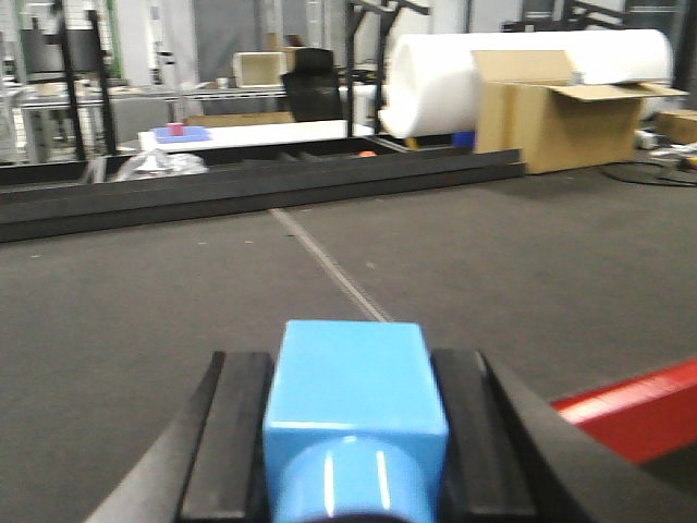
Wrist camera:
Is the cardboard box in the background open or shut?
Open, with its flaps out
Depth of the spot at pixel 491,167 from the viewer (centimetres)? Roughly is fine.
154
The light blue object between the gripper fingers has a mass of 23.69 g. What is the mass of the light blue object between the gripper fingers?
The light blue object has a mass of 23.69 g.
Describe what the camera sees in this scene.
A glossy light blue object sits between dark gripper fingers at the bottom of the view, above a dark grey surface with a thin pale line across it. A red strip is visible at the right. The blurry background looks like a workshop or lab, with tables, a black chair, a cardboard box and a large white roll.
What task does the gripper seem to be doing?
Holding or picking up a blue object
